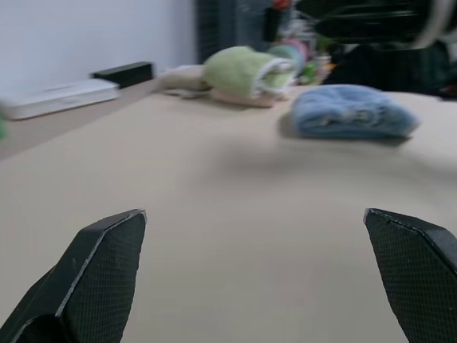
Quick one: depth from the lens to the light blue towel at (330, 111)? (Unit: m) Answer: about 0.405m
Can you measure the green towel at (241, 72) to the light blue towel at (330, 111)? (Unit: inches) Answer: about 7.7in
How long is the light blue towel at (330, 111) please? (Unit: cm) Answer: about 15.1cm
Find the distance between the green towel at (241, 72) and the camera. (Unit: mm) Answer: about 532mm
